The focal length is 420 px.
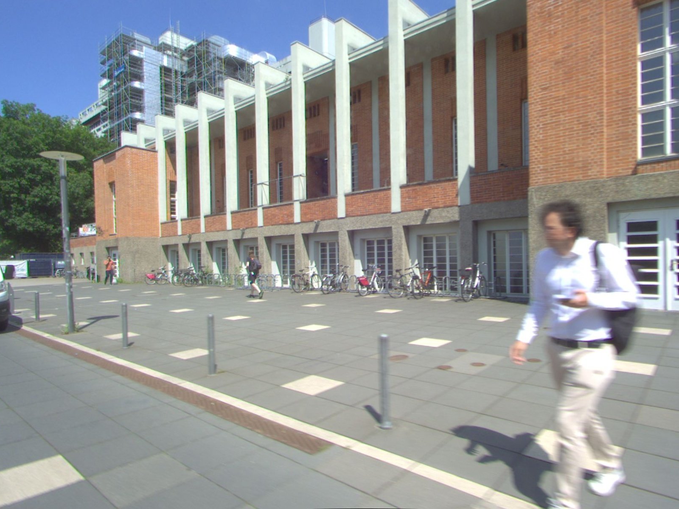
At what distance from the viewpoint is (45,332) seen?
383 inches

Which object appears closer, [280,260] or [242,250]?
[280,260]

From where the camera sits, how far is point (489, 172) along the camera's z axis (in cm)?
1661

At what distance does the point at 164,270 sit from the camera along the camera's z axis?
28.0m

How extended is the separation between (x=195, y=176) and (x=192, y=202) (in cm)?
188

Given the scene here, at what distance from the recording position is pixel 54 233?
5178 cm

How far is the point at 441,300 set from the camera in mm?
13132

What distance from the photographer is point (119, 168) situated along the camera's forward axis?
3026 centimetres

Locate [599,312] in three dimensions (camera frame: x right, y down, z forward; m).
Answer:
(1.53, 0.33, 2.36)

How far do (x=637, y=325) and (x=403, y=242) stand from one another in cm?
1422

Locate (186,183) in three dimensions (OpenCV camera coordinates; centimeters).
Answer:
(-1026, -455, 2876)

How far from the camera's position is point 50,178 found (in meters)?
58.4

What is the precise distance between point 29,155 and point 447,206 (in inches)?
2100

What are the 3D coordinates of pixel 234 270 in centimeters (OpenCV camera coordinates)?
(-601, 90, 2451)

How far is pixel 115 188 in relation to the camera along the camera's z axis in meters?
31.9

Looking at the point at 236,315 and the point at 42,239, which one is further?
the point at 42,239

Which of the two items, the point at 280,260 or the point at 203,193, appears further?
the point at 203,193

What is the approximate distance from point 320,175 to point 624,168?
17716 millimetres

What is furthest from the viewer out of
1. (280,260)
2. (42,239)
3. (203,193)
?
(42,239)

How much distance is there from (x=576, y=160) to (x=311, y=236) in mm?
12782

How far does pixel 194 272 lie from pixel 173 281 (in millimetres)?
1571

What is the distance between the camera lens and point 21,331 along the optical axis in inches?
396

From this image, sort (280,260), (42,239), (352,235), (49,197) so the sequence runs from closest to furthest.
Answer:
1. (352,235)
2. (280,260)
3. (49,197)
4. (42,239)
